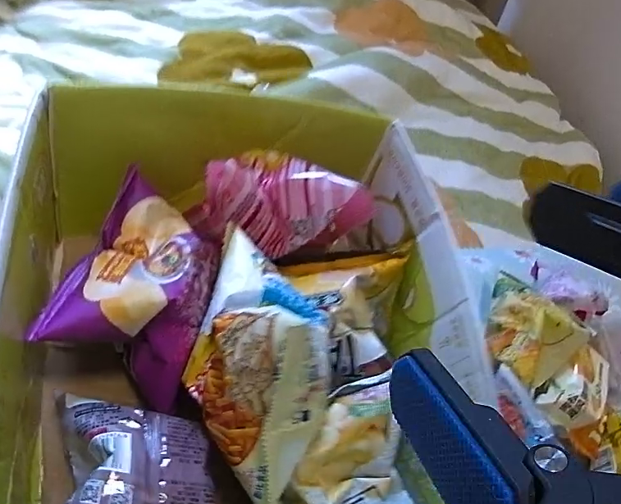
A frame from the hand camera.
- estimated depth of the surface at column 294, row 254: 355 millimeters.
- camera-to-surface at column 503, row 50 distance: 1186 millimeters.
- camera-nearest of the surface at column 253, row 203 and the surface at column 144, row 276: The surface at column 144, row 276.
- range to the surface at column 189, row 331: 268 millimeters.
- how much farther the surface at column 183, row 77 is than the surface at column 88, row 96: 475 millimeters.
